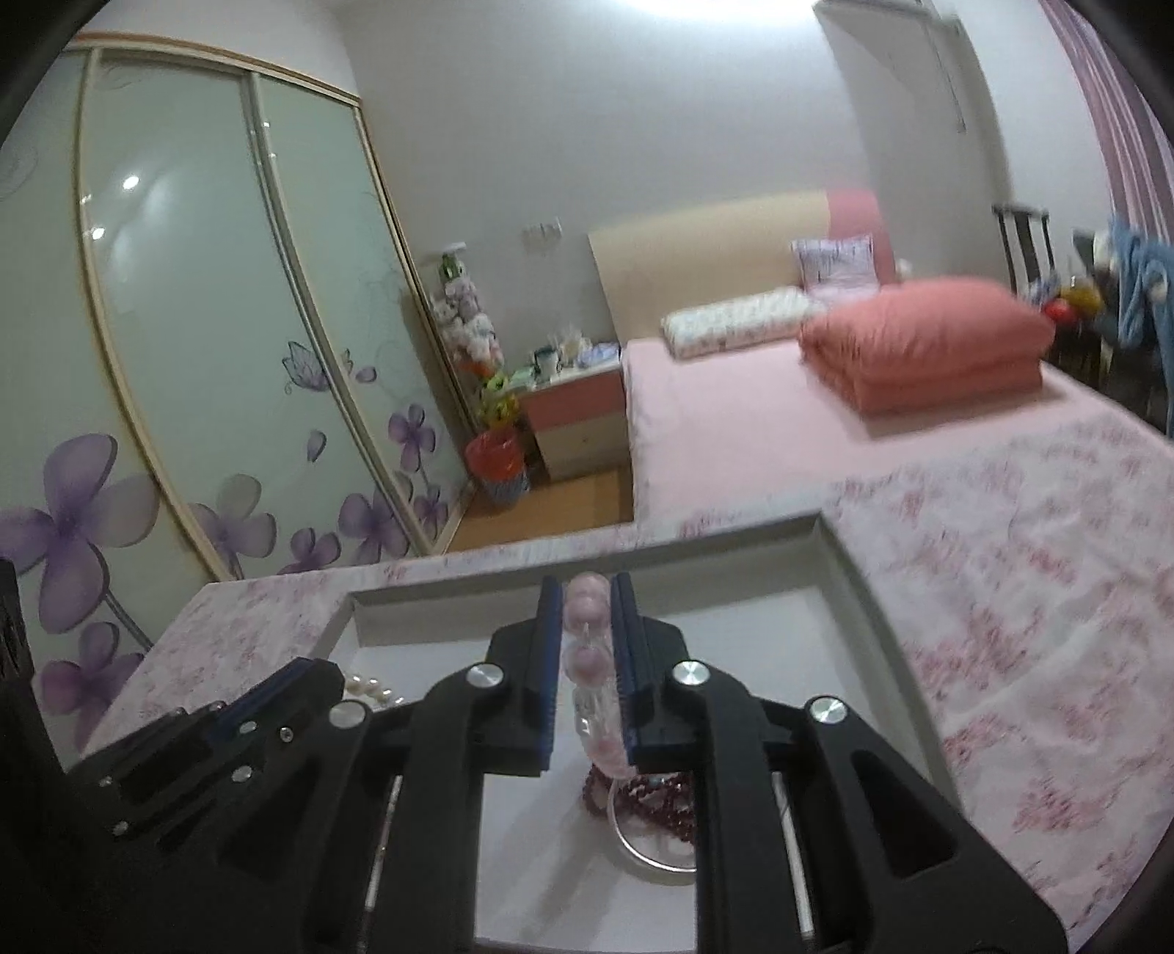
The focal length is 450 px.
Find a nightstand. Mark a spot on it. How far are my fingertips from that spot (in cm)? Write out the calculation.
Where the fingertips would meet: at (589, 604), depth ≈ 12.9 cm
Nightstand: at (577, 415), depth ≈ 194.7 cm
Forward = object depth − fingertip depth = 194.7 − 12.9 = 181.8 cm
Right of the fingertips ≈ -3.6 cm
Down from the fingertips ≈ -31.3 cm
Straight-line distance = √(forward² + right² + down²) = √(181.8² + (-3.6)² + (-31.3)²) = 184.5 cm
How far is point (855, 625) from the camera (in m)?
0.184
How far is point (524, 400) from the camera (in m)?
1.949
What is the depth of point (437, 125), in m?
1.625
